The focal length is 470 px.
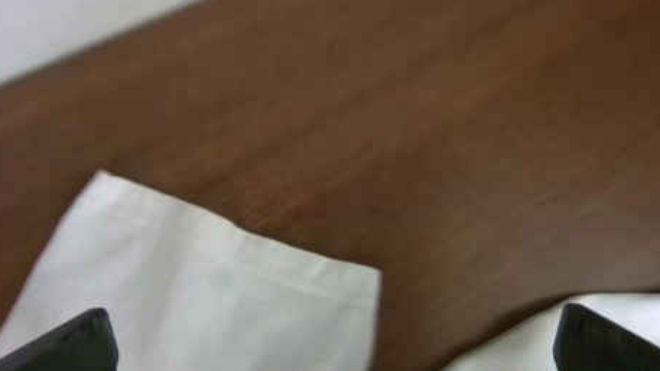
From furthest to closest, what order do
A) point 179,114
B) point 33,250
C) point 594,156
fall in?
1. point 594,156
2. point 179,114
3. point 33,250

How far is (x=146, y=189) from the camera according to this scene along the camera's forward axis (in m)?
0.253

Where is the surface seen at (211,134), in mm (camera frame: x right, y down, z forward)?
(-67, -29, 267)

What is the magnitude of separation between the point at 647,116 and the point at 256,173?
0.852 ft

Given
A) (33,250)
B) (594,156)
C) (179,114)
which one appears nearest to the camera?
(33,250)

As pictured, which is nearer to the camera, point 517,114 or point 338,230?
point 338,230

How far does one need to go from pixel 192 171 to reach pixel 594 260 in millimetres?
236

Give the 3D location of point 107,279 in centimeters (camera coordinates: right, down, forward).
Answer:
(-11.1, 4.7, 23.8)

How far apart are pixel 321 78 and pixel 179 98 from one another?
0.084 metres

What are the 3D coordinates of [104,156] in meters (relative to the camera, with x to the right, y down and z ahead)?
(-0.123, -0.016, 0.256)

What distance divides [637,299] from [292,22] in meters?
0.264

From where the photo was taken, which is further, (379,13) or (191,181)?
(379,13)

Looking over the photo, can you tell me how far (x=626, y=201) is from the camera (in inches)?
11.22

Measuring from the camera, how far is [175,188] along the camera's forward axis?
256 mm

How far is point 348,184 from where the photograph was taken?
0.268m

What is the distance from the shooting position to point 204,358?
0.768ft

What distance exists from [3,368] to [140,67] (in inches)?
9.19

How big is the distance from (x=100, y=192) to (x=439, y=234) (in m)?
0.186

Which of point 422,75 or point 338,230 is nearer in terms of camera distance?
point 338,230

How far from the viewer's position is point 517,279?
0.263m

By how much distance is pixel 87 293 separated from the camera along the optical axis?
0.235m

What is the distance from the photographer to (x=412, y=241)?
26.2cm

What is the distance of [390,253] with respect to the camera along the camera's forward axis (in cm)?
25.9
